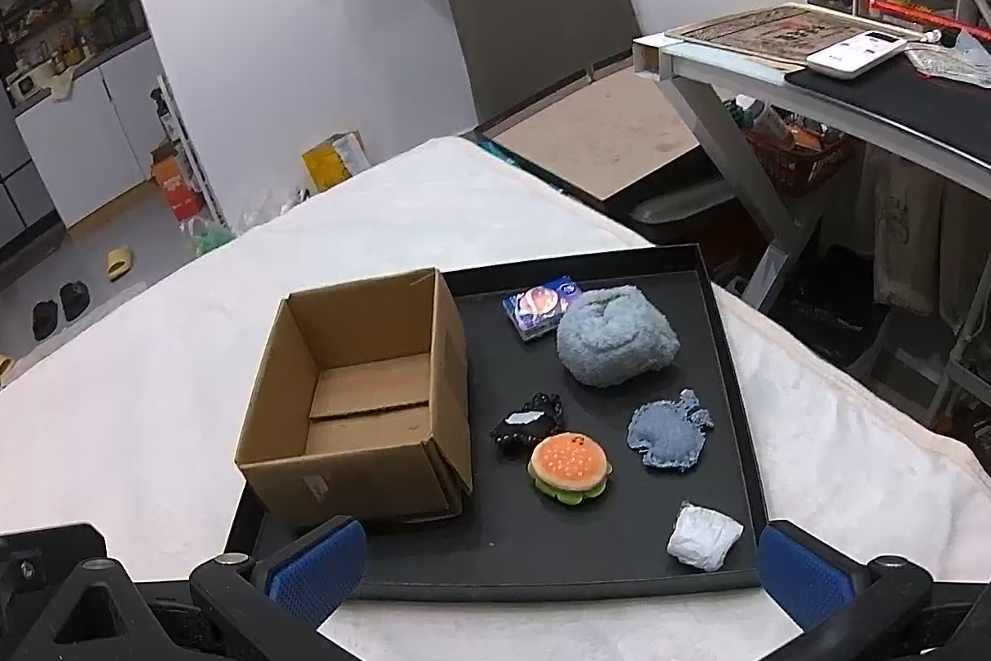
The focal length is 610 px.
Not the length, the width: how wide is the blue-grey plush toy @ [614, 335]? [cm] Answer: 9.0 cm
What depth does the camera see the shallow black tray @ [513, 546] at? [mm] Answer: 421 mm
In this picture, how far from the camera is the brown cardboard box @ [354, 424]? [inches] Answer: 20.0 in
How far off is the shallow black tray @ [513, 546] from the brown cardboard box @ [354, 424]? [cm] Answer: 18.6 cm
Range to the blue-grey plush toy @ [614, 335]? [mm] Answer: 466 mm
